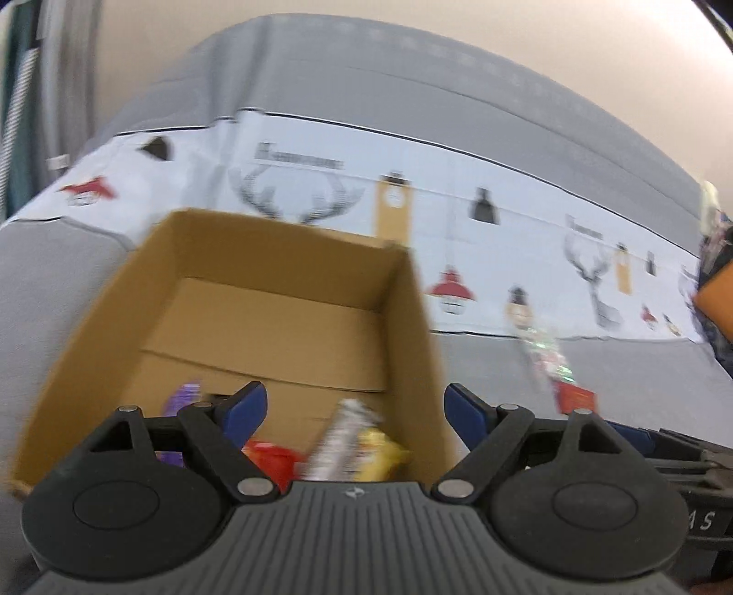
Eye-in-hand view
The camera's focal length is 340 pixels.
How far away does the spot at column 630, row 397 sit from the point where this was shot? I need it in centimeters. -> I'd say 45.1 cm.
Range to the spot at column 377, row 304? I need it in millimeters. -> It's roughly 444 mm from the lens.
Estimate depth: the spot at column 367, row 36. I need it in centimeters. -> Approximately 49.8 cm.
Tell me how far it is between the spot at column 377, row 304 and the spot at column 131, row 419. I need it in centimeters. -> Looks like 37.5 cm.
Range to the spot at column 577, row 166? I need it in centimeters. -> Somewhere near 61.0 cm.
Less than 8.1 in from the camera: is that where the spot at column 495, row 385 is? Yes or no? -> no
